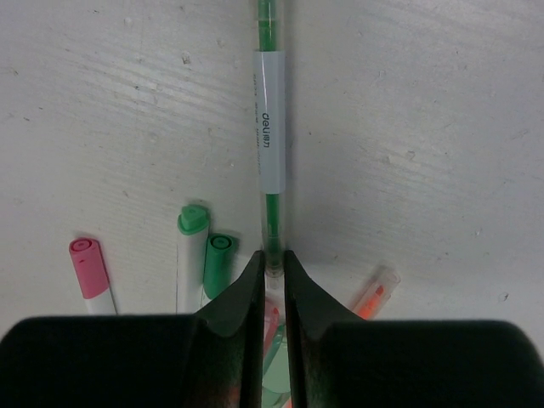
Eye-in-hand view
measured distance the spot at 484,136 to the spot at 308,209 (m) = 0.066
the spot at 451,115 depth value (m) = 0.108
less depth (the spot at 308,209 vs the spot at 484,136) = spot at 484,136
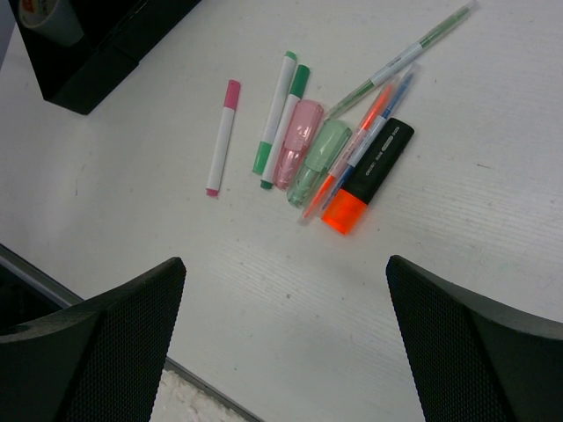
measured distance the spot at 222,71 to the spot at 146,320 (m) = 0.325
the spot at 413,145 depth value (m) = 0.287
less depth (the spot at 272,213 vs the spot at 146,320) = spot at 146,320
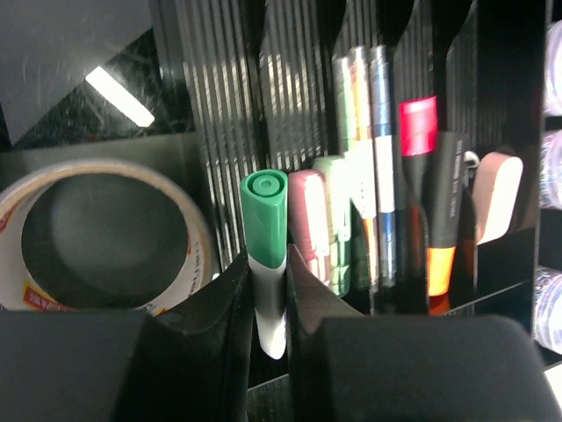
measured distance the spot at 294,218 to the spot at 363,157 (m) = 0.059
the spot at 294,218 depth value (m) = 0.187
